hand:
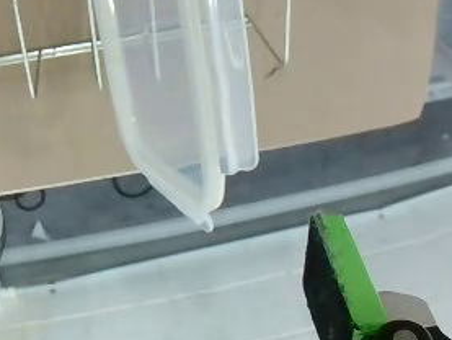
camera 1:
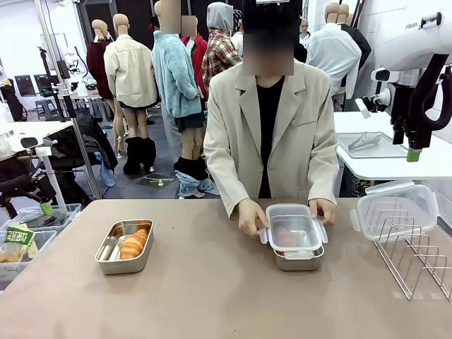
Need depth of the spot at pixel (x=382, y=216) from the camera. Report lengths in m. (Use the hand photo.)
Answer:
1.80 m
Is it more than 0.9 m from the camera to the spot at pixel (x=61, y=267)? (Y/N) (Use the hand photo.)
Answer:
Y
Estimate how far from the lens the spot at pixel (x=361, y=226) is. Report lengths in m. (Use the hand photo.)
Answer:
1.78 m
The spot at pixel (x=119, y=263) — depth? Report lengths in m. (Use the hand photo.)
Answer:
1.79 m
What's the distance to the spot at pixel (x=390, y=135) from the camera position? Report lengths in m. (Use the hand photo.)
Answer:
1.68 m
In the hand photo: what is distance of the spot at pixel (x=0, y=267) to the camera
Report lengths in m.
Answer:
1.73 m
